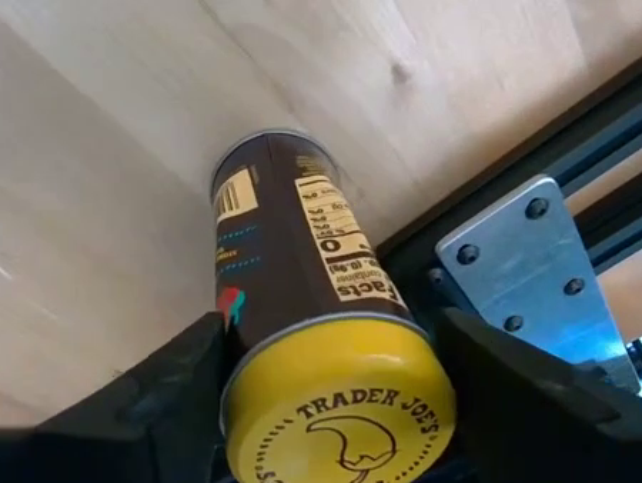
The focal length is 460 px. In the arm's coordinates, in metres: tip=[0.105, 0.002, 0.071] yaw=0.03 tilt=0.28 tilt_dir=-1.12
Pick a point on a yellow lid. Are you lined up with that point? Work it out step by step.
Yellow lid: at (340, 409)
Going straight down, the gripper lands at: (325, 336)
Gap right in the image: about -0.003 m
Gap up in the image: about 0.008 m (measured parallel to the ground, though from here the point appears below the landing spot)
Image right, in the arm's axes = (cos(yaw), sin(yaw)) = (cos(0.03), sin(0.03)) = (1.000, 0.030)
Image up, in the arm's axes = (-sin(yaw), cos(yaw)) = (-0.030, 1.000)
Move = gap right * image right + gap up * image up = -0.003 * (1.000, 0.030) + 0.008 * (-0.030, 1.000) = (-0.003, 0.008) m
Goal = tip + move = (0.105, 0.002) + (-0.003, 0.008) = (0.102, 0.010) m
Distance to move = sqrt((-0.003)^2 + 0.008^2) = 0.009 m
Lined up (within 0.02 m)? 0.009 < 0.02, so yes
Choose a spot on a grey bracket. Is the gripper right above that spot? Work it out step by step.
Grey bracket: at (511, 255)
Going straight down, the gripper lands at: (325, 336)
Gap right in the image: about 0.092 m
Gap up in the image: about -0.029 m (measured parallel to the ground, though from here the point appears above the landing spot)
Image right, in the arm's axes = (cos(yaw), sin(yaw)) = (cos(0.03), sin(0.03)) = (1.000, 0.030)
Image up, in the arm's axes = (-sin(yaw), cos(yaw)) = (-0.030, 1.000)
Move = gap right * image right + gap up * image up = 0.092 * (1.000, 0.030) + (-0.029) * (-0.030, 1.000) = (0.093, -0.026) m
Goal = tip + move = (0.105, 0.002) + (0.093, -0.026) = (0.198, -0.024) m
Distance to move = sqrt(0.093^2 + (-0.026)^2) = 0.097 m
Lined up (within 0.02 m)? 0.097 >= 0.02, so no
